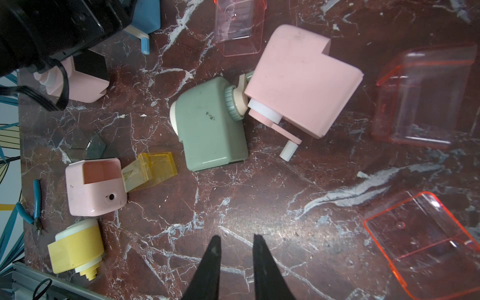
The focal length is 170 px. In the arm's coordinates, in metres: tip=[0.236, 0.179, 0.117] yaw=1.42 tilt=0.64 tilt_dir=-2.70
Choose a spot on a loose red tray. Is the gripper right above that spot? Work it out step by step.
Loose red tray: at (420, 96)
Spot straight below the gripper: (272, 199)
Offset right in the image: about 0.106 m
Offset up in the image: about 0.083 m
Image right, in the arm's axes = (cos(yaw), sin(yaw)) = (cos(1.42), sin(1.42)) = (0.150, 0.989)
Image up, in the arm's axes = (-sin(yaw), cos(yaw)) = (-0.989, 0.150)
Move = offset right * image right + offset up * image up = 0.106 * (0.150, 0.989) + 0.083 * (-0.989, 0.150) = (-0.066, 0.117) m
Goal = tip + move = (0.236, 0.179) + (-0.066, 0.117) = (0.170, 0.296) m
Length of the move = sqrt((-0.066)^2 + 0.117^2) = 0.134 m
Lined up (within 0.02 m)? 0.134 >= 0.02, so no
